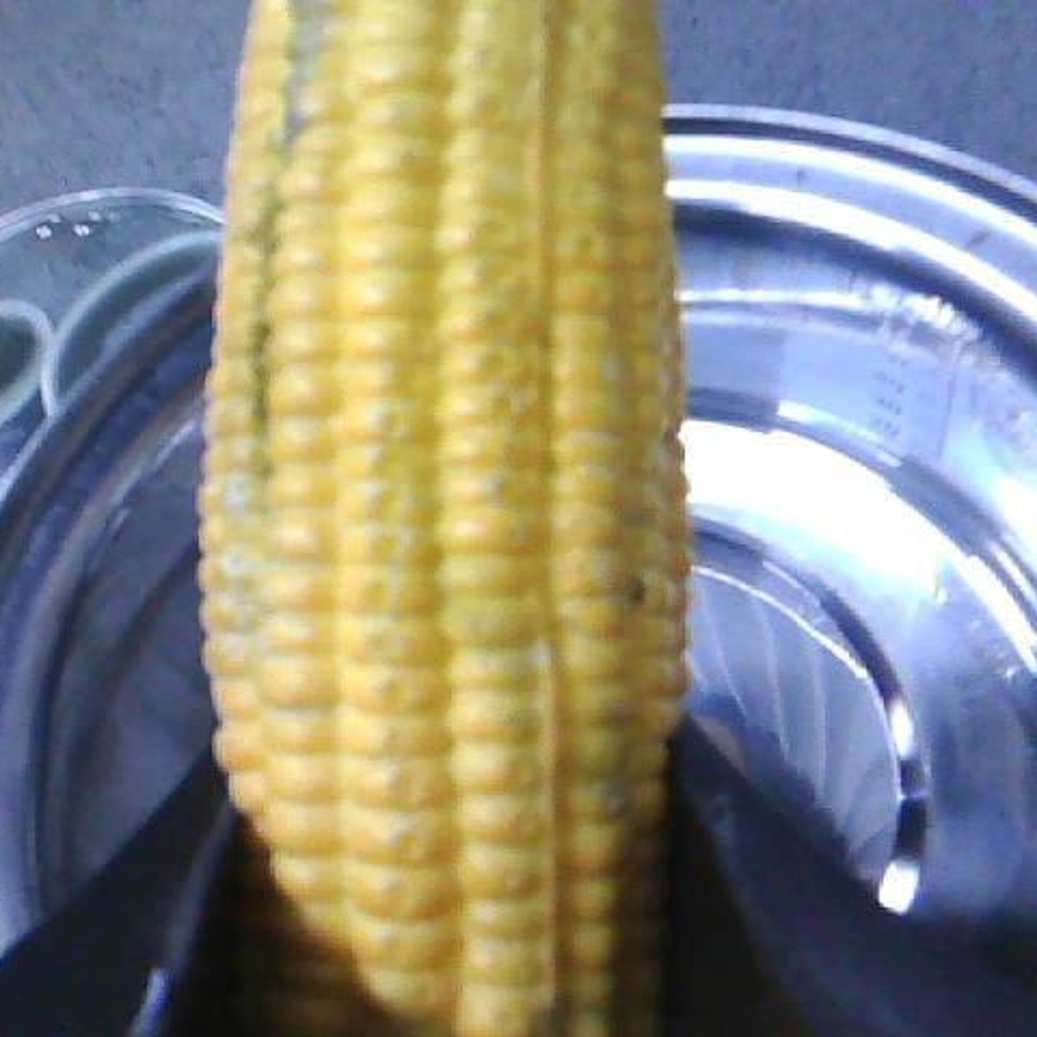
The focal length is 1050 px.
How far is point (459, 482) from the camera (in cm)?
8.7
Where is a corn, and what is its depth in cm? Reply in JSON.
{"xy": [448, 545], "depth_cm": 8.7}
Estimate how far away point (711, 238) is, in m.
0.23
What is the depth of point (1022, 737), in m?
0.20
